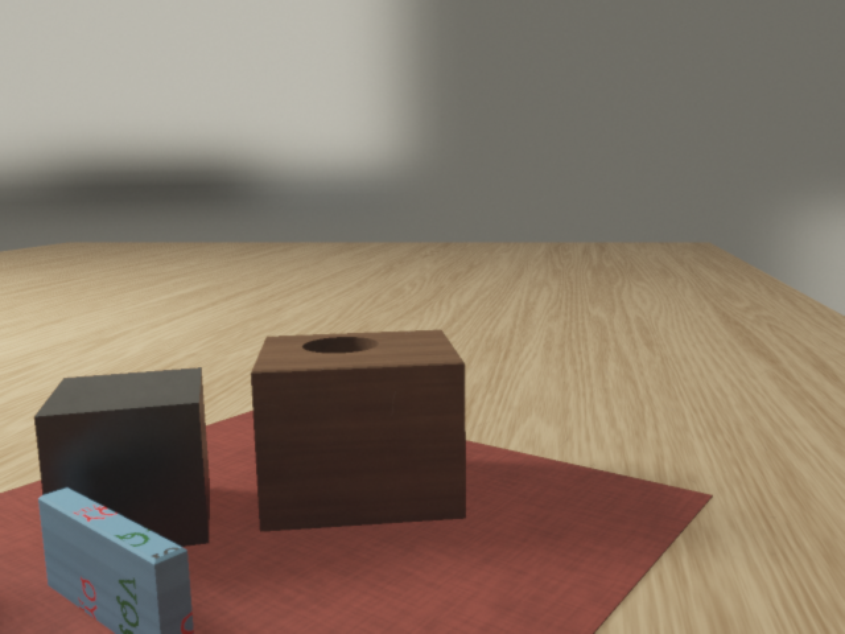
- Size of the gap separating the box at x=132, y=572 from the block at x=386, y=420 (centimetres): 5
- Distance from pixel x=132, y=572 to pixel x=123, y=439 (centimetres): 6
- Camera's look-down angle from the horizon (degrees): 10
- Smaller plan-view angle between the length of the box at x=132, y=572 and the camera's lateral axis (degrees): 40
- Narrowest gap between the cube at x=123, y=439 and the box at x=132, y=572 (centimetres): 1
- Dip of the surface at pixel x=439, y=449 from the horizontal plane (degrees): 90
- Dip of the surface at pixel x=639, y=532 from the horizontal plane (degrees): 0
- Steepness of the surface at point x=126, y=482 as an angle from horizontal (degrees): 90
